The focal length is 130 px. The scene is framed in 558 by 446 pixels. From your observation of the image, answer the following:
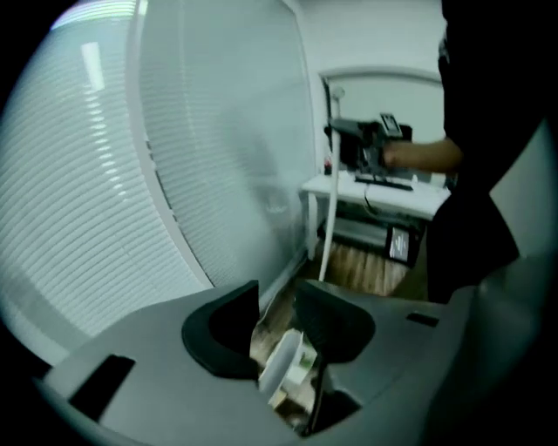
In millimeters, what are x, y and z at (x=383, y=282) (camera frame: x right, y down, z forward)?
(946, 556, 933)

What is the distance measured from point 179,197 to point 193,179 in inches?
2.76

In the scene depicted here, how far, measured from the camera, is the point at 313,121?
0.948 metres

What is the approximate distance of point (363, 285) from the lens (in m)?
0.958

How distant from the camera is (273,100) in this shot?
54.5cm

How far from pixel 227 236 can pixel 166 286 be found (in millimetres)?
292

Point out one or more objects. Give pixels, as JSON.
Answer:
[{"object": "dustpan", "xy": [282, 366]}]

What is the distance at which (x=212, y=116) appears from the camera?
0.346 m

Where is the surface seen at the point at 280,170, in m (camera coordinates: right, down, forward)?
(0.013, -0.297, 0.733)

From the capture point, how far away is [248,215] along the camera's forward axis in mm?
606

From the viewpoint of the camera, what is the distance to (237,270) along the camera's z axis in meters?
0.620

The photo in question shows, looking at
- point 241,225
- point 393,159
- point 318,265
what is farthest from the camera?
point 318,265

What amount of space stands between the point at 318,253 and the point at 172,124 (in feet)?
4.755

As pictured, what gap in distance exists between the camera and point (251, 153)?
1.750ft

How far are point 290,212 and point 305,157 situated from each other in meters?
0.452

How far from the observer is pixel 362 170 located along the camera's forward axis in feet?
0.993

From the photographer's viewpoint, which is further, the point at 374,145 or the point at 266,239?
the point at 266,239

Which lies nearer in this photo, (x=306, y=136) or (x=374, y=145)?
(x=374, y=145)
